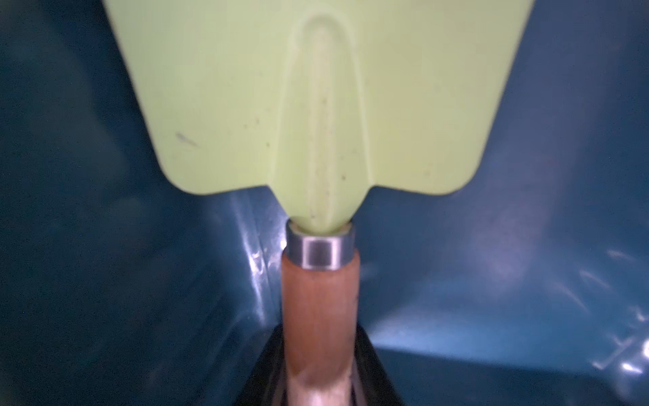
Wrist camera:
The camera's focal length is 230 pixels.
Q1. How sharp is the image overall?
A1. Slightly blurry and soft

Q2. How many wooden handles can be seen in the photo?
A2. There is one wooden handle.

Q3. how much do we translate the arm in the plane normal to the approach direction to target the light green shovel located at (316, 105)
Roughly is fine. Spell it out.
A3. left: one millimetre and up: eighty-four millimetres

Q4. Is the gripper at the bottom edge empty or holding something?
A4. Holding

